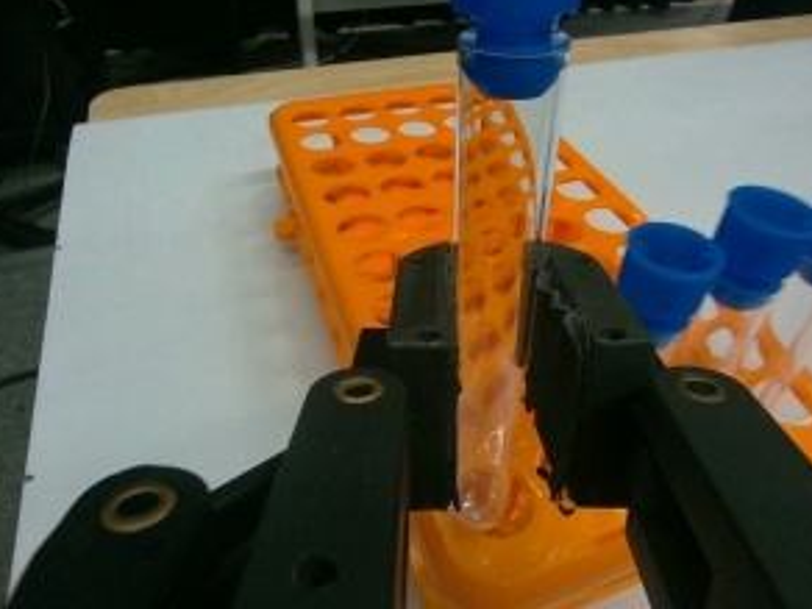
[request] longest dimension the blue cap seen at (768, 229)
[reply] around 22 mm
